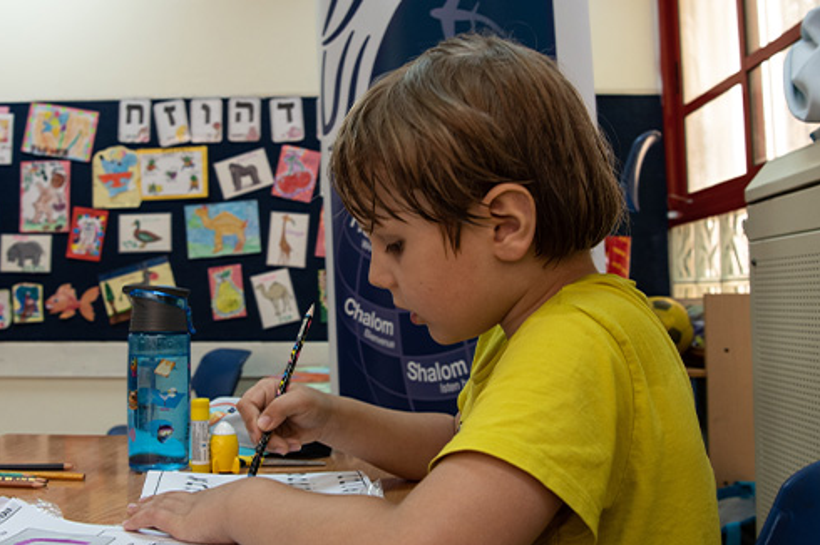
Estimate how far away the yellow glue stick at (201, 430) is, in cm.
97.2
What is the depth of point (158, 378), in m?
0.995
